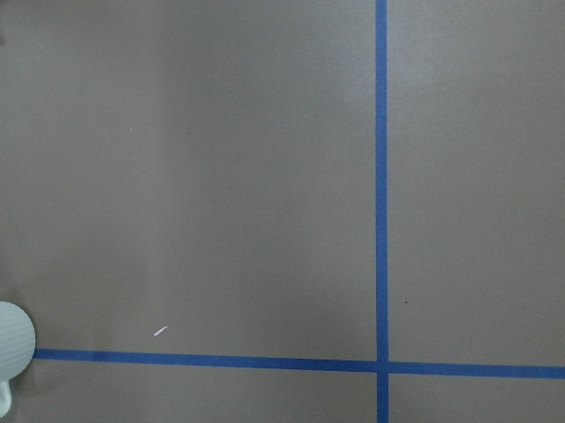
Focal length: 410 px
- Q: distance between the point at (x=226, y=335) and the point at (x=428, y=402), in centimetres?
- Approx. 18.7 cm.
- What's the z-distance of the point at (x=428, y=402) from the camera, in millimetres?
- Approx. 352 mm.
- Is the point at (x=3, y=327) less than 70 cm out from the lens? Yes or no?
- Yes.
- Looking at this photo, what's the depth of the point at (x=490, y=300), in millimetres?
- Approx. 352 mm.
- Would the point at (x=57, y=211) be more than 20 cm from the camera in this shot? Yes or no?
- Yes.
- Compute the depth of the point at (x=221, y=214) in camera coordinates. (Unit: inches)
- Approx. 15.1 in.
